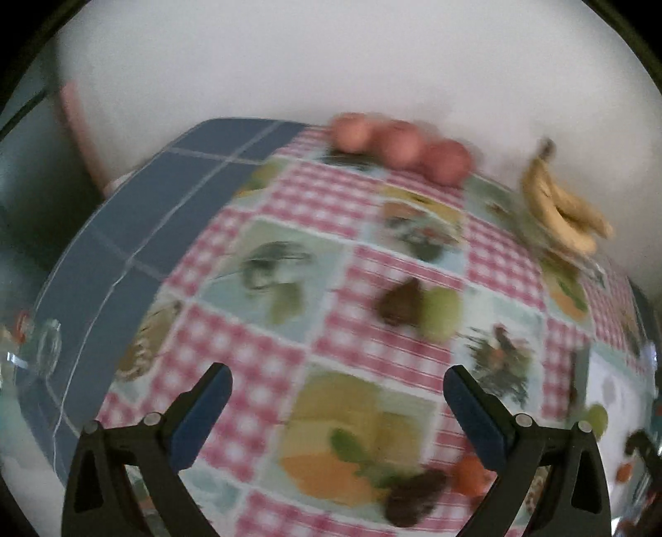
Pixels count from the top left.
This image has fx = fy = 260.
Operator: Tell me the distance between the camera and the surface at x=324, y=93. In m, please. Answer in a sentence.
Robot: The surface at x=324, y=93 has a depth from the camera of 0.365 m.
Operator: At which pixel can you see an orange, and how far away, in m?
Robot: x=470, y=475, 0.136 m
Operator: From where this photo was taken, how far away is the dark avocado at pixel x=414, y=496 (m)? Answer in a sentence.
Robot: Along the camera's viewing axis, the dark avocado at pixel x=414, y=496 is 0.130 m out.
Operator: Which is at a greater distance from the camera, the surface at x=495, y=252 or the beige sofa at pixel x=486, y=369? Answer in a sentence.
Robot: I can't tell, because I don't see any beige sofa.
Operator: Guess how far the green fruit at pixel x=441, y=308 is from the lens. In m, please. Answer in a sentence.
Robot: In camera coordinates, the green fruit at pixel x=441, y=308 has a depth of 0.198 m.
